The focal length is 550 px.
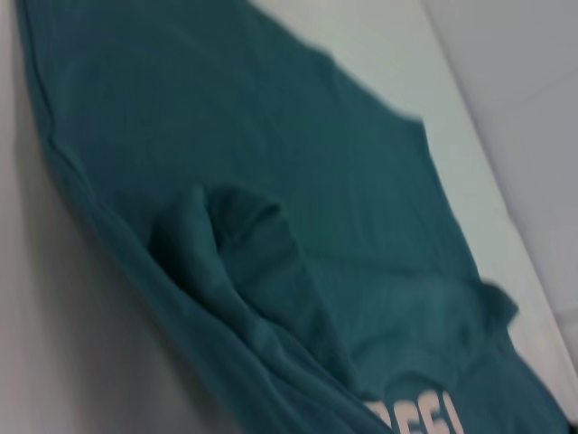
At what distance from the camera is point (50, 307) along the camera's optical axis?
0.216 m

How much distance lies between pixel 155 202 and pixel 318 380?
13.7cm

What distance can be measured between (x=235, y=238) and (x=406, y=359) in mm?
185

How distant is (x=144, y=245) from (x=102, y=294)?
0.037 metres

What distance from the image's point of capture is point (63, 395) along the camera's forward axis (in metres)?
0.206

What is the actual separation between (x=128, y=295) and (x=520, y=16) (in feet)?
3.086

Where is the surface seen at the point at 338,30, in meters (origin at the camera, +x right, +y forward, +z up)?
(0.062, 0.620, 0.213)

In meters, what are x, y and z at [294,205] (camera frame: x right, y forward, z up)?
(0.009, 0.388, 0.011)

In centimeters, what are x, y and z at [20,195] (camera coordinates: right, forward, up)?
(-10.7, 22.6, 1.0)

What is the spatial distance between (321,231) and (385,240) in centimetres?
10.1

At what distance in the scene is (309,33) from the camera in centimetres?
54.9

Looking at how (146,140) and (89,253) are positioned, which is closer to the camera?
(89,253)

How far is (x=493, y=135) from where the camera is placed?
96.4 centimetres

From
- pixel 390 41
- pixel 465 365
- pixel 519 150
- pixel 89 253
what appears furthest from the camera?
pixel 519 150

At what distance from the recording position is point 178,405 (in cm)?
24.4

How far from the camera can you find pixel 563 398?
708 millimetres

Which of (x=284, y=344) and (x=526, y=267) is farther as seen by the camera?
(x=526, y=267)

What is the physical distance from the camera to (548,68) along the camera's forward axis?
91.6 centimetres

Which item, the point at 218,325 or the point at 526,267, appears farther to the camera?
the point at 526,267

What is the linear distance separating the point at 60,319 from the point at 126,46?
0.171m

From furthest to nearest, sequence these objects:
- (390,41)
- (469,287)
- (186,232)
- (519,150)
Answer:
(519,150) → (390,41) → (469,287) → (186,232)

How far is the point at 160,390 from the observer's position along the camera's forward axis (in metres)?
0.240

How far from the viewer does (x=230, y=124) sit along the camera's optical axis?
1.209ft
